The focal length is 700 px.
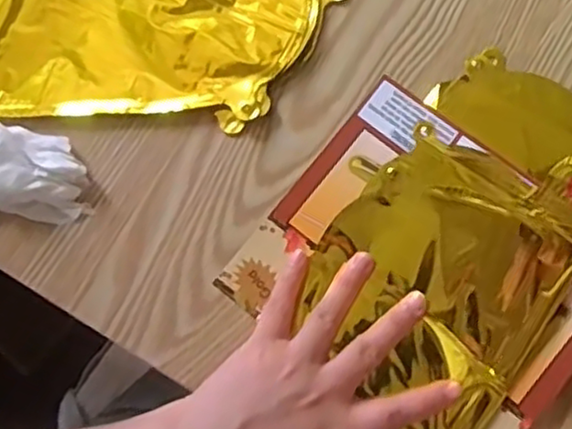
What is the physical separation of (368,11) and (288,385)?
0.769ft

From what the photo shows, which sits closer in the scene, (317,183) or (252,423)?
(252,423)

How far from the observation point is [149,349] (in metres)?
0.42

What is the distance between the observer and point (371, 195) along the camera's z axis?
0.42m

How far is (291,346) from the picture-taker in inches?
15.50

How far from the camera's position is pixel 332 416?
1.251ft

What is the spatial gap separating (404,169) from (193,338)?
159 mm

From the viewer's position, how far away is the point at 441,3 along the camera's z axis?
0.43 metres

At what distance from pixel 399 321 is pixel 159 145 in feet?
0.60

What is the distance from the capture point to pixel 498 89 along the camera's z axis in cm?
41.5

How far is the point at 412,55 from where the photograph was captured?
0.43 metres

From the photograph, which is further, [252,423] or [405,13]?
[405,13]

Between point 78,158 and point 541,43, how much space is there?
0.29 m

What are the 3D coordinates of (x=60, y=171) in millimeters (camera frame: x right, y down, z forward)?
(-129, -25, 427)

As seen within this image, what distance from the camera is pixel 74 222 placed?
1.436 feet

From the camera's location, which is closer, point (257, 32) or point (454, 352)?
point (454, 352)

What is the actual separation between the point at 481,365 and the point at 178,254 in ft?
0.62

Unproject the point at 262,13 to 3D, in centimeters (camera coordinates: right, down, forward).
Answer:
(-1.3, -12.7, 44.2)

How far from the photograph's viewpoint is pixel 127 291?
428mm

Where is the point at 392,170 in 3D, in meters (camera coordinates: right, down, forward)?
(0.065, -0.026, 0.414)

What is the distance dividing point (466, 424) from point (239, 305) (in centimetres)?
14.7
